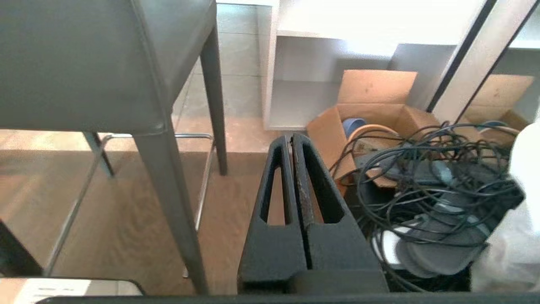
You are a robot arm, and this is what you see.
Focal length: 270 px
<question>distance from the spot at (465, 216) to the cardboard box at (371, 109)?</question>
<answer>506 millimetres or so.</answer>
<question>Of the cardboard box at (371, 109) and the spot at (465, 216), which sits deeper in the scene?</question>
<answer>The cardboard box at (371, 109) is deeper.</answer>
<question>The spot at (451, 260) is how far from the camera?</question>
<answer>Looks like 451 millimetres.</answer>
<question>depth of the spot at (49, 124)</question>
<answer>290 millimetres or so.</answer>
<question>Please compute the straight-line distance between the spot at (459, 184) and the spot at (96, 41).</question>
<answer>roughly 632 millimetres</answer>
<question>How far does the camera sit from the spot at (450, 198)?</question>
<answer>Around 526 millimetres.</answer>
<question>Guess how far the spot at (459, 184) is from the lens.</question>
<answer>About 543 millimetres.</answer>
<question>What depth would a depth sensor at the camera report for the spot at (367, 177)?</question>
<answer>Somewhere near 630 millimetres.</answer>
